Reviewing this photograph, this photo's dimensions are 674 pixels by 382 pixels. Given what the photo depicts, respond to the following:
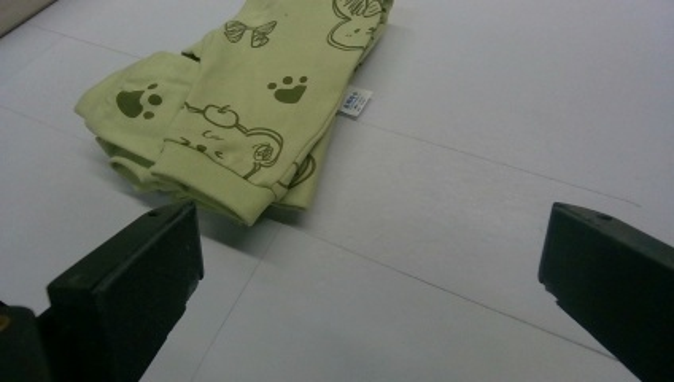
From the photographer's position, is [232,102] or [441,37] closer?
[232,102]

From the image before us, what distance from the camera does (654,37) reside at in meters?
0.272

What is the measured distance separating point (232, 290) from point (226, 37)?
0.190 metres

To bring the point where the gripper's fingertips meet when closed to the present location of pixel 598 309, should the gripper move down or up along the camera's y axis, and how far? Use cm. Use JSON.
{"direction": "down", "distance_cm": 2.0}

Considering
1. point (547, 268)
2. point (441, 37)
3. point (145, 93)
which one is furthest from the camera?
point (441, 37)

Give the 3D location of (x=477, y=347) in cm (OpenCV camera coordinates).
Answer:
(6.9, 7.6, 16.7)

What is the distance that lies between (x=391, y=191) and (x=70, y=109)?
10.52 inches

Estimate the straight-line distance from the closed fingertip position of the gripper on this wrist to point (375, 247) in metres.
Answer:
0.090

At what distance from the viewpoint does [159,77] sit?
0.225 meters

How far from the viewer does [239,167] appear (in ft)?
0.642

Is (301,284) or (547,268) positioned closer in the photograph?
(547,268)

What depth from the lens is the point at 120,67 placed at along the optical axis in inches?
11.95

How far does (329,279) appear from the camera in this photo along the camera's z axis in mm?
190

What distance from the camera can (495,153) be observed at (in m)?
0.226

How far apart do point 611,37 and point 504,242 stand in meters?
0.216

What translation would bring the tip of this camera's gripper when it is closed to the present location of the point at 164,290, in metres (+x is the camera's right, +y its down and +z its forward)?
(-0.045, 0.015, -0.039)

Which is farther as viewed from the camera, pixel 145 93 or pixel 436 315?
pixel 145 93

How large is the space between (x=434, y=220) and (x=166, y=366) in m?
0.163

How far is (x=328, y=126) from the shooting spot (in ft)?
0.710

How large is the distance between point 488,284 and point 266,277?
12.0cm

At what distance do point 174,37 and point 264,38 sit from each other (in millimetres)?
113

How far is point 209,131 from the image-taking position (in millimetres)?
207

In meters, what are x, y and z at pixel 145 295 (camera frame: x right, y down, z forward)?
(-0.037, 0.020, 0.067)

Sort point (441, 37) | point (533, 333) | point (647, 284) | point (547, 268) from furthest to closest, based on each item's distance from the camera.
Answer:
point (441, 37) > point (533, 333) > point (547, 268) > point (647, 284)

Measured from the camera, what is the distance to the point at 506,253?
7.50 inches

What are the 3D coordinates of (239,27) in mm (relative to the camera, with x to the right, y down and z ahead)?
(-78, -130, 275)

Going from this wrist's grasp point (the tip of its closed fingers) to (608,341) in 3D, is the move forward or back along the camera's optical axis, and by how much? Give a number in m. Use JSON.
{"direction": "back", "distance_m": 0.039}
